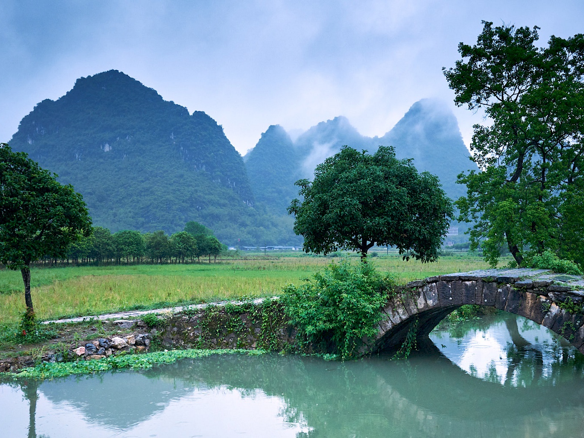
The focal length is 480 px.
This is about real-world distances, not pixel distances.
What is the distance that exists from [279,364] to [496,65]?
12.6m

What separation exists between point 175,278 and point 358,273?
18.8 meters

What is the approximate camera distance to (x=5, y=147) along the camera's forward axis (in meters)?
12.3

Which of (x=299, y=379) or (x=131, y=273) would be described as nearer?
(x=299, y=379)

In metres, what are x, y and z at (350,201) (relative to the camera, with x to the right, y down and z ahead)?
(1.89, -0.55, 14.82)

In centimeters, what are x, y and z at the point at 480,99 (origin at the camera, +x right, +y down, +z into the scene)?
(705, -447, 1713)

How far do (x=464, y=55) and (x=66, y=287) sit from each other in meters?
21.7

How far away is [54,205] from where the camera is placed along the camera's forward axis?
12.4 m

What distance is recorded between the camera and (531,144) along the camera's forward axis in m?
15.7

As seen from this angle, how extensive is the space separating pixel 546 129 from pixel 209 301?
1303 centimetres

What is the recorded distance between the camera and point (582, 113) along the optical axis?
14732mm

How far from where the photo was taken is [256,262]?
54766mm

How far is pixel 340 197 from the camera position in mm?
15273

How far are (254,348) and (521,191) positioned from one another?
9857 mm

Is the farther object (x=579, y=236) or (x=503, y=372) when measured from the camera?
(x=579, y=236)

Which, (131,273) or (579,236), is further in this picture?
(131,273)

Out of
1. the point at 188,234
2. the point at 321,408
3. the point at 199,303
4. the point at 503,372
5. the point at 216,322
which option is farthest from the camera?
the point at 188,234

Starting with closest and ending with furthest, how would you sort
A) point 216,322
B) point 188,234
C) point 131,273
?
1. point 216,322
2. point 131,273
3. point 188,234

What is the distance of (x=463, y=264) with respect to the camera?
42.0 metres

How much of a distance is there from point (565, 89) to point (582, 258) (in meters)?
5.65

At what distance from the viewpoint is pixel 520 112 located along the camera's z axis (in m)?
15.3

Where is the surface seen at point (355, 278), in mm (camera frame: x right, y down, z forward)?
(1672, 1539, 12174)

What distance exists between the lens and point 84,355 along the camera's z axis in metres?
12.3
